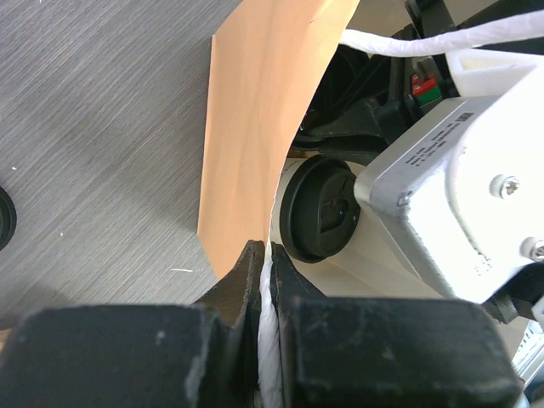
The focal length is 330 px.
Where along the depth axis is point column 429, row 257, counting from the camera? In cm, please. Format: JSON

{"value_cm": 8.3}

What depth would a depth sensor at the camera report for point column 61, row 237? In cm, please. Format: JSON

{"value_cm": 32.9}

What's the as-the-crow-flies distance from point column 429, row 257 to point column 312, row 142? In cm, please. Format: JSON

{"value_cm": 15.7}

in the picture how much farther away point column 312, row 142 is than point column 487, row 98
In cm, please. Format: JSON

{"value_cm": 13.9}

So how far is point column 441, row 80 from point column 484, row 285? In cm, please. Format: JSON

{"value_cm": 7.0}

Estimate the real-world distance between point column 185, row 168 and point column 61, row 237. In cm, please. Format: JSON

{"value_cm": 14.0}

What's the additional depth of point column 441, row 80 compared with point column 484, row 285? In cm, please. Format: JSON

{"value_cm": 2.9}

